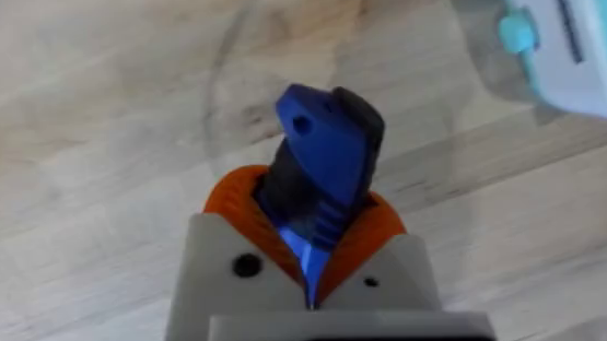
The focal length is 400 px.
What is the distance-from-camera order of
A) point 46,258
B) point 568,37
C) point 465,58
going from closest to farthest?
point 568,37 → point 465,58 → point 46,258

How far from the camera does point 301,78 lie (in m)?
0.284

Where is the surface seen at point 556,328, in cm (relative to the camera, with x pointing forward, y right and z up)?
(33.3, 21.0, -13.2)

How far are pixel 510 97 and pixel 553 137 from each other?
0.151 feet

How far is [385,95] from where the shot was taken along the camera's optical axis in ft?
0.940

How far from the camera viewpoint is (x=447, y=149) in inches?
11.68

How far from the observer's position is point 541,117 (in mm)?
289

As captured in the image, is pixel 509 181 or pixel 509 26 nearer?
pixel 509 26

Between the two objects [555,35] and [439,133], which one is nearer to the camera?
[555,35]

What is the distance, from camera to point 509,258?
31.9 centimetres

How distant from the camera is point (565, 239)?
314mm

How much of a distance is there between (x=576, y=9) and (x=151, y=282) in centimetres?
33.6

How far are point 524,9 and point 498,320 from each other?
0.797ft

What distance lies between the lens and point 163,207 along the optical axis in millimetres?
313

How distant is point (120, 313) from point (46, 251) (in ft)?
0.253

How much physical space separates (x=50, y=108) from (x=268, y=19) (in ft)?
0.566

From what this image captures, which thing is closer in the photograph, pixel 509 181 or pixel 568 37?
pixel 568 37

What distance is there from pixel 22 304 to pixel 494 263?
388 mm

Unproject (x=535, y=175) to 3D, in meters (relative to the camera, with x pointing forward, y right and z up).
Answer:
(0.301, 0.175, -0.004)

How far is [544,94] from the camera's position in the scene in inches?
10.14

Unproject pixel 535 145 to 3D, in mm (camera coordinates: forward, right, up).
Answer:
(295, 172, 18)

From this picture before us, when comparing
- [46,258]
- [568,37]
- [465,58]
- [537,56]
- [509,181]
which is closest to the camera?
[568,37]

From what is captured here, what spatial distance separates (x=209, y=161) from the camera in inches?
11.91
